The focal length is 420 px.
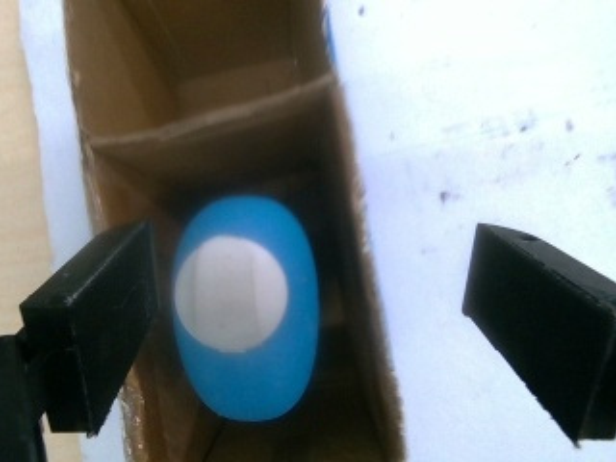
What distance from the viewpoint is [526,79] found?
32.0 centimetres

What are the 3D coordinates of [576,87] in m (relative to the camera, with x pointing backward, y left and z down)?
(-0.319, -0.193, -0.104)

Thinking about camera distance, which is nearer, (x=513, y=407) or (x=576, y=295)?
(x=576, y=295)

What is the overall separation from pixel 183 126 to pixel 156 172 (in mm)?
49

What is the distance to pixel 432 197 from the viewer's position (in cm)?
31.3

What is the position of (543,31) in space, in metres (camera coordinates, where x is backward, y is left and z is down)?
(-0.323, -0.173, -0.147)

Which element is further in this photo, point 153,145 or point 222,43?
point 222,43

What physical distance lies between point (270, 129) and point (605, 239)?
0.26 meters

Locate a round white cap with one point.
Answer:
(243, 307)

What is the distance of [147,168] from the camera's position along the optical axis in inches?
7.32

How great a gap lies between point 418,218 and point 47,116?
306mm

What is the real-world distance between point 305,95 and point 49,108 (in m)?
0.28

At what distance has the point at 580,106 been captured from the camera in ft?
1.04

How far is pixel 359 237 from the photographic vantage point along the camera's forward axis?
14.8 cm

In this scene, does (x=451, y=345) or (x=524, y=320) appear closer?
(x=524, y=320)

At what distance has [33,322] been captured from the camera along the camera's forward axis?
0.208 ft

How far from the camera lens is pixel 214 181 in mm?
247

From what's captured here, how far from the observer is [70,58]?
0.15 meters

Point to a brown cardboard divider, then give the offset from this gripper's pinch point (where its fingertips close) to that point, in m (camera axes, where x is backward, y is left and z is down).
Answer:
(212, 126), offset (-0.045, 0.036, -0.048)
